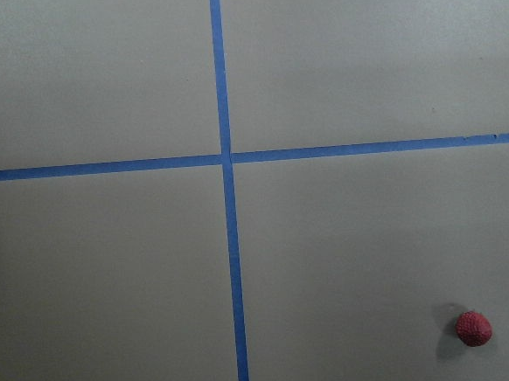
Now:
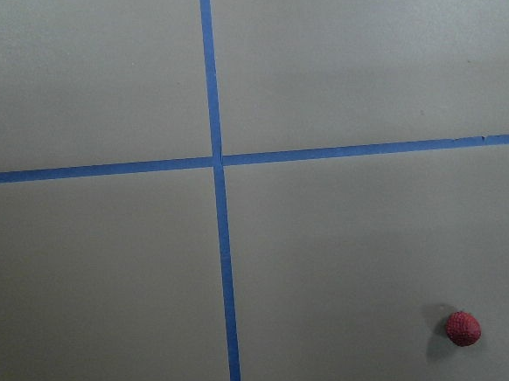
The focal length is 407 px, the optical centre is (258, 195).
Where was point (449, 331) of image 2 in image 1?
[459, 331]
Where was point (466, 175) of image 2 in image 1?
[478, 173]
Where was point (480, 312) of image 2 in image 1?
[491, 312]
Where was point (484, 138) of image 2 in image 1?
[496, 136]
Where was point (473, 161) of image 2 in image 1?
[485, 159]
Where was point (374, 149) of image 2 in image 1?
[385, 147]
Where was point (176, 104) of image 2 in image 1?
[185, 101]
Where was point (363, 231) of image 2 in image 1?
[373, 229]
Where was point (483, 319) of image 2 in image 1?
[494, 319]
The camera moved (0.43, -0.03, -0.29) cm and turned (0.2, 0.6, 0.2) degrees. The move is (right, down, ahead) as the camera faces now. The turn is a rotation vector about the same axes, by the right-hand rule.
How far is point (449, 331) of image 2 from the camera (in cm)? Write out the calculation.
Same point in image 1: (459, 331)
Lens distortion: small
Corrected for the turn = (459, 331) rotated by (-0.2, -0.6, -0.2) degrees = (454, 331)
Disparity in x = 454 - 449 = 5 px, too small to triangulate
Depth ≈ 37.9 cm
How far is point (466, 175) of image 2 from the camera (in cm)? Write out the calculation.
Same point in image 1: (478, 173)
Lens distortion: small
Corrected for the turn = (478, 173) rotated by (-0.2, -0.6, -0.2) degrees = (472, 174)
Disparity in x = 472 - 466 = 6 px, too small to triangulate
Depth ≈ 40.2 cm
